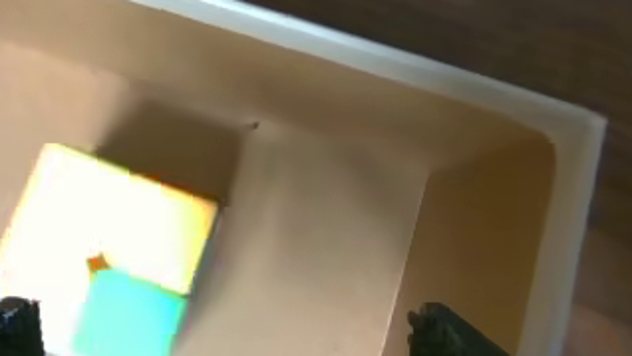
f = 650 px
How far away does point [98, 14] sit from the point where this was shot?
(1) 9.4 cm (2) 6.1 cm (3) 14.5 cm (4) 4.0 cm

3

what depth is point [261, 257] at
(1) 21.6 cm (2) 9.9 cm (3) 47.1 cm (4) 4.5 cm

1

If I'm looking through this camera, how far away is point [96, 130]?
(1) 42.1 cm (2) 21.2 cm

2

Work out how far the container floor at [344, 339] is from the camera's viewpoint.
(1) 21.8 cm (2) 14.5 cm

1

